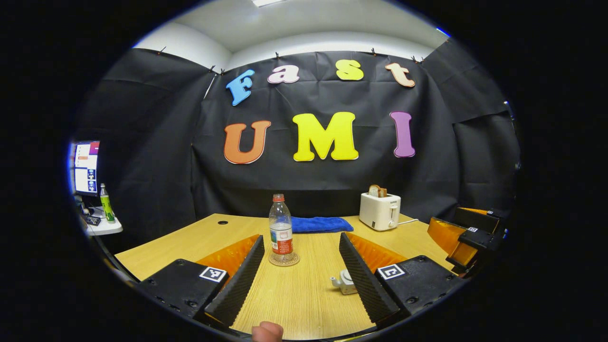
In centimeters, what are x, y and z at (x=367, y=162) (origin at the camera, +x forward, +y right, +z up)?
(72.0, 32.6, 6.6)

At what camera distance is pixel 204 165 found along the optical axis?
813 millimetres

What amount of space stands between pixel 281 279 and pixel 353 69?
3.993 feet

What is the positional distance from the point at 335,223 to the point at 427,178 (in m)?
0.66

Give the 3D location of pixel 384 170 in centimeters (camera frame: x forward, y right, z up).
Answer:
(72.4, 42.8, 2.3)

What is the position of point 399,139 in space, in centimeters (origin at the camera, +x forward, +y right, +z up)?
(70.6, 53.5, 21.7)

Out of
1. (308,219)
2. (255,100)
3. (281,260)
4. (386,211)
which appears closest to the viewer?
(281,260)

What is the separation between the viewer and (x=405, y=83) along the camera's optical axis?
0.67 metres

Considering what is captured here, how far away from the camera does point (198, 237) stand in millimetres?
419

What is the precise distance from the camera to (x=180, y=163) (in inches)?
28.29

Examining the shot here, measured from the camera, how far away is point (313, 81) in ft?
2.57

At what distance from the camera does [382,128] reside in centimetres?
72.2

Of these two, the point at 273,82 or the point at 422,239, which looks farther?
the point at 273,82

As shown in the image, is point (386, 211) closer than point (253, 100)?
Yes

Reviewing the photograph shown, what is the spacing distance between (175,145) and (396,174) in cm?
133.3

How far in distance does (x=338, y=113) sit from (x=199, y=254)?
36.02 inches

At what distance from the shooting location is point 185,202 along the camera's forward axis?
0.73 m

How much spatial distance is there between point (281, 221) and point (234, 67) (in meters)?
1.39

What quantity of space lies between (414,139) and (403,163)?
0.615 ft

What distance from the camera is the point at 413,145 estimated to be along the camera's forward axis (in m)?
0.70

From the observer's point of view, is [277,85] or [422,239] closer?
[422,239]

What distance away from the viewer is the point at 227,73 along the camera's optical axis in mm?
882

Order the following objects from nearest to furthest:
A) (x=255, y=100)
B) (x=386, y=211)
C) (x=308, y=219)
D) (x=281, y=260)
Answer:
(x=281, y=260) < (x=386, y=211) < (x=308, y=219) < (x=255, y=100)
